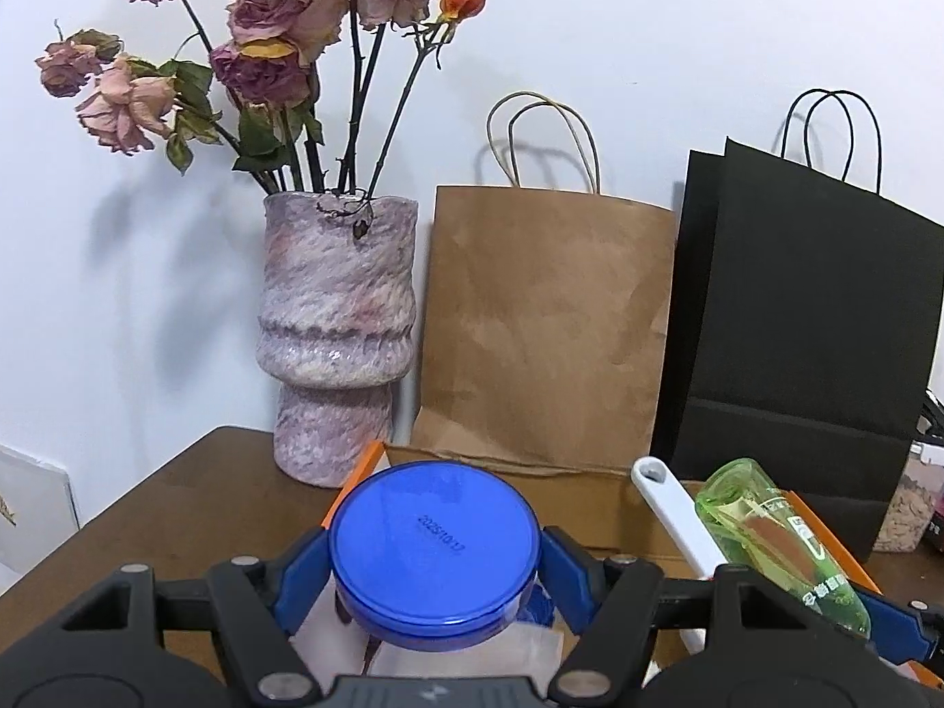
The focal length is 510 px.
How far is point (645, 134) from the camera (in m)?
0.389
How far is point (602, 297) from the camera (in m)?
0.383
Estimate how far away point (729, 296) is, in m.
0.326
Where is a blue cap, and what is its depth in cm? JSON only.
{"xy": [433, 546], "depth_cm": 14.3}
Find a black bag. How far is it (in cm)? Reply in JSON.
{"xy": [809, 290], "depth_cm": 31.0}
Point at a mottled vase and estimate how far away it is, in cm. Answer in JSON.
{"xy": [338, 314], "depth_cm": 36.3}
